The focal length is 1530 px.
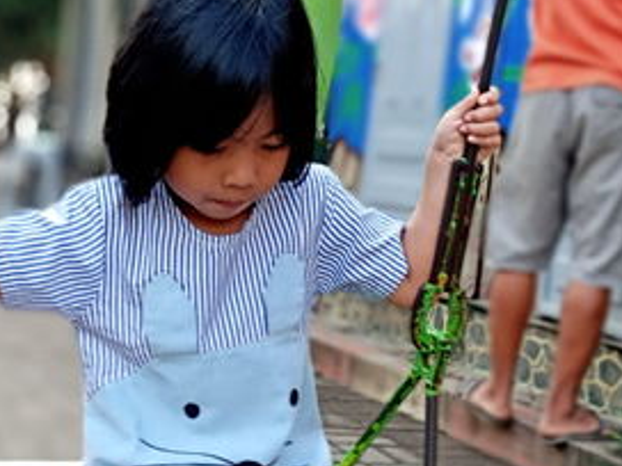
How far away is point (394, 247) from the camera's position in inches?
64.1

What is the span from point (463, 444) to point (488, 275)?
0.73 metres

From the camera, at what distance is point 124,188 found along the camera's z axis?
4.94 ft

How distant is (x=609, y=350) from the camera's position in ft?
7.31

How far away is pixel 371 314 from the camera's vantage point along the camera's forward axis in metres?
2.20

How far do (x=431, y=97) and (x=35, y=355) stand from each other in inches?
198

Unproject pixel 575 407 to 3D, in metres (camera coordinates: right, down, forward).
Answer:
(0.36, 0.24, 2.13)

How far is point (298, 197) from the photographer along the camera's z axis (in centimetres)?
159

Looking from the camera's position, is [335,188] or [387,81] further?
[387,81]

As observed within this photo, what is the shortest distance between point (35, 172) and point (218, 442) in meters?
9.81

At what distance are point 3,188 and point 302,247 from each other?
36.6 feet

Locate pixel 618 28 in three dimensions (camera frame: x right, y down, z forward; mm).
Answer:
(459, -305, 2315)

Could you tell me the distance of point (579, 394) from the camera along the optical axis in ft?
7.12

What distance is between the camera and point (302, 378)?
158 centimetres

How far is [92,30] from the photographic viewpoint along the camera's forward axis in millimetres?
14334

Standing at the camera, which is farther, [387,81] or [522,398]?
[387,81]

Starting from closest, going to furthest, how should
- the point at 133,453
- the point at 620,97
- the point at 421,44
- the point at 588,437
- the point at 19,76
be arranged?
the point at 133,453, the point at 588,437, the point at 620,97, the point at 421,44, the point at 19,76

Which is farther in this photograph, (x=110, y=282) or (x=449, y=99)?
(x=449, y=99)

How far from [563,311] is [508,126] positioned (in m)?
0.39

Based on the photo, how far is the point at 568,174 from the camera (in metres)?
2.55

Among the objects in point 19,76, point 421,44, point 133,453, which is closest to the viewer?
point 133,453

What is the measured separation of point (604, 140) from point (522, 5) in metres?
0.43

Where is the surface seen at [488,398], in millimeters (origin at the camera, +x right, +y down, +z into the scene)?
(236, 221, 2053)
